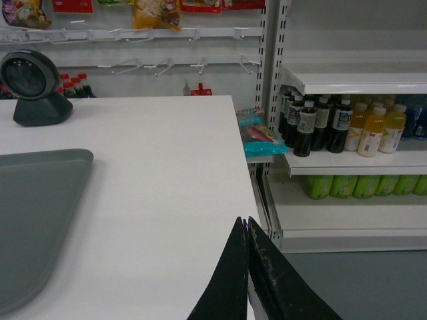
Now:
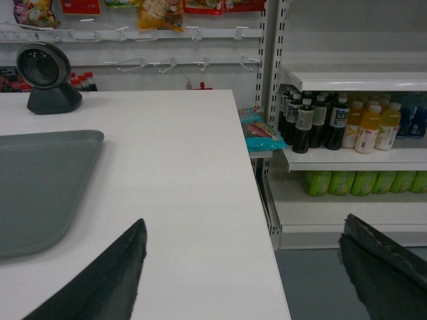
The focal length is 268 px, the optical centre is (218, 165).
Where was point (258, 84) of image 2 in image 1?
[258, 84]
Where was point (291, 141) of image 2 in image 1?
[292, 144]
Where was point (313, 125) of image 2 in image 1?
[316, 128]
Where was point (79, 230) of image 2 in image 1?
[61, 277]
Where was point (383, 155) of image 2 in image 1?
[387, 158]
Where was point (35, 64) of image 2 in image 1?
[20, 73]
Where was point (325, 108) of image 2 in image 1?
[327, 110]
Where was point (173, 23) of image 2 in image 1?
[169, 21]
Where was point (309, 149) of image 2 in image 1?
[311, 152]
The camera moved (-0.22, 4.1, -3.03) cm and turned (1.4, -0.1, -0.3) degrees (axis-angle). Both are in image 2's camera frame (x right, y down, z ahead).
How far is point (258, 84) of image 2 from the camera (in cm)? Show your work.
Match in image 1: (258, 84)
Lens distortion: small
Corrected for the turn = (258, 84) rotated by (-1.4, 0.1, 0.3) degrees = (259, 91)
Shift in y = 91 - 84 = 7 px, too small to triangulate
Depth by eye ≈ 120.2 cm
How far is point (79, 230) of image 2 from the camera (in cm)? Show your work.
Match in image 1: (61, 277)
Lens distortion: small
Corrected for the turn = (61, 277) rotated by (-1.4, 0.1, 0.3) degrees = (59, 284)
Shift in y = 284 - 230 = 54 px
Pixels from centre = 284 - 165 = 119 px
Depth = (focal length · move down - pixels from centre · move ahead) / shift = (268 · 4.1 - 119 · (-3.03)) / 54 = (1098.8 - (-360.57)) / 54 = 1459.37 / 54 = 27.0 cm
